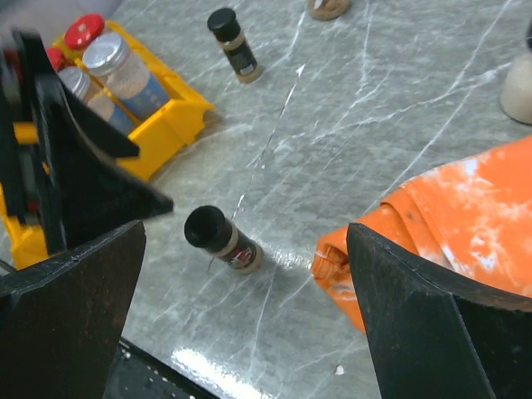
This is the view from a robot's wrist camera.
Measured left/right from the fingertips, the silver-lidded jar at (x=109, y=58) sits 171 millimeters to the left.
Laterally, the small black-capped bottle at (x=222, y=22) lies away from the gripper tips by 40 millimeters to the left.
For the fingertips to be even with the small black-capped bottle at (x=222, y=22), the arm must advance 369 millimeters.
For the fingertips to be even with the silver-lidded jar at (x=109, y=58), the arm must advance 303 millimeters.
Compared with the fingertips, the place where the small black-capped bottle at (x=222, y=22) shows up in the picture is higher.
